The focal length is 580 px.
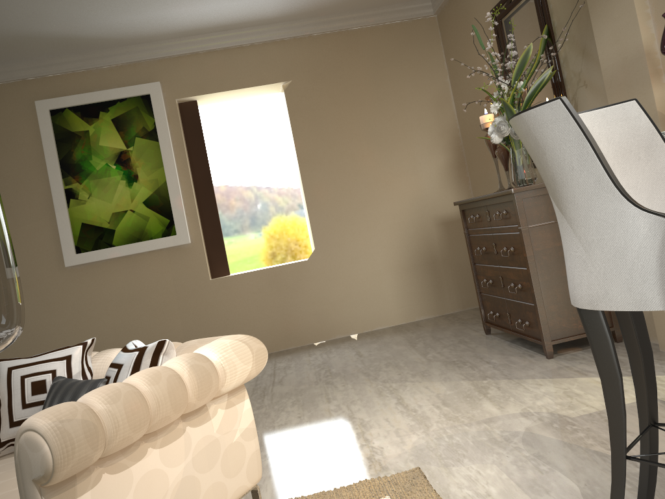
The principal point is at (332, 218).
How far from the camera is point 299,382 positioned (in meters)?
3.16

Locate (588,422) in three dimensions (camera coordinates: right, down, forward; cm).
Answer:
(84, 67, 188)

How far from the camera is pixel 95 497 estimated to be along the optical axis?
3.59ft

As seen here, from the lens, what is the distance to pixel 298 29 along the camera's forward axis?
14.1 ft

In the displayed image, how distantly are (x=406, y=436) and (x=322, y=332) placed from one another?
2187 millimetres

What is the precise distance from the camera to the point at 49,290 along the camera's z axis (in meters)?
4.02

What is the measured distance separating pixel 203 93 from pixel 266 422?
8.33 feet

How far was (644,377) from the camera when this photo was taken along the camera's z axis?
4.10 feet

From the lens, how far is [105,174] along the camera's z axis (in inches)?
160

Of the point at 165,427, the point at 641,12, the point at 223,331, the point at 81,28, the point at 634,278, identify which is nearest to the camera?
the point at 634,278

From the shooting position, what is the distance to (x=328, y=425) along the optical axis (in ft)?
7.70

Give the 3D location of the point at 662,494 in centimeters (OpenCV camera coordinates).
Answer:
(79, 66, 138)

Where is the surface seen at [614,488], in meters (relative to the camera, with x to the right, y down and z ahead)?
(0.56, 0.54, 1.15)

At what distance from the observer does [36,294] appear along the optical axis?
13.2 feet

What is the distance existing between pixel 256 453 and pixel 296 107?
3126mm

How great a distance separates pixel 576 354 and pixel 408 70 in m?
2.53

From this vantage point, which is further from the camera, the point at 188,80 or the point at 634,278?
the point at 188,80

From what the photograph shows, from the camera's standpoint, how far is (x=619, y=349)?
2612 mm

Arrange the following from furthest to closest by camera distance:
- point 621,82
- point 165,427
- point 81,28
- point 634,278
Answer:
point 81,28, point 621,82, point 165,427, point 634,278

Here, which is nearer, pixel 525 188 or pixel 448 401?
pixel 448 401

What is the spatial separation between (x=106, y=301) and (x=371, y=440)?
263 centimetres

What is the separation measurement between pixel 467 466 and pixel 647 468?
571mm

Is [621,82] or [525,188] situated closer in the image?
[621,82]
